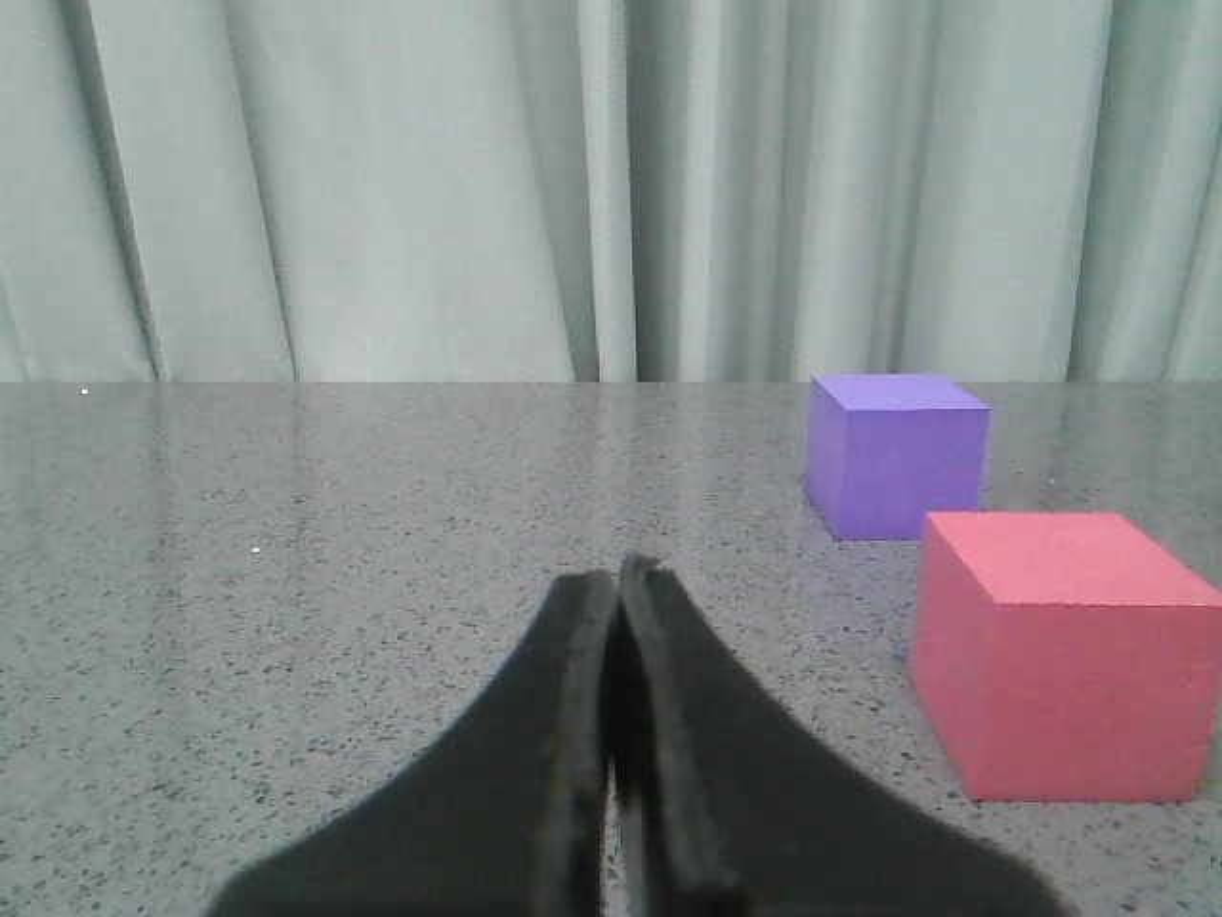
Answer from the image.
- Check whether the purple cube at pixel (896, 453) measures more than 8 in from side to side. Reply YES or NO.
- NO.
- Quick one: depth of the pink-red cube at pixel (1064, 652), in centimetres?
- 24.0 cm.
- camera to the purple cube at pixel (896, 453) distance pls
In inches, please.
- 15.7 in.
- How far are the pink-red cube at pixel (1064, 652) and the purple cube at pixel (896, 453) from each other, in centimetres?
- 16.6 cm.
